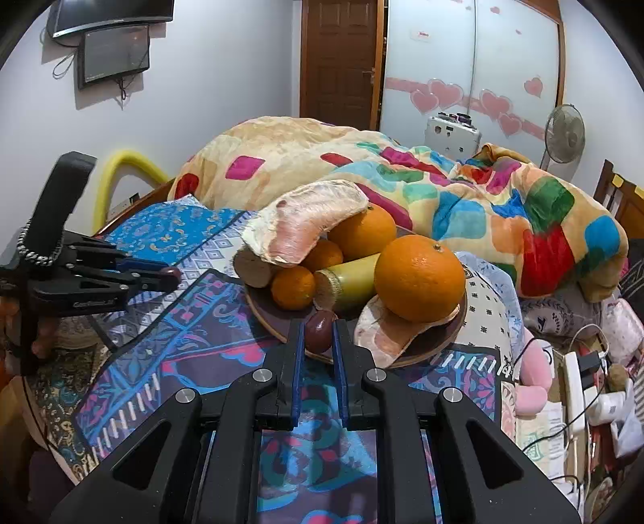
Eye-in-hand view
Determine whether point [175, 164] is positioned at a distance of less than 10 feet from the camera. yes
Distance to point [239, 75] exceeds distance to point [462, 148] by how much? Answer in feet. 0.7
is point [192, 452] nearer to camera compared to point [425, 335] yes
From the camera's point of view, which is nearer: point [450, 346] or point [278, 63]? point [450, 346]
Between point [450, 346] and point [462, 148], what's the distance? Answer in feet. 5.2
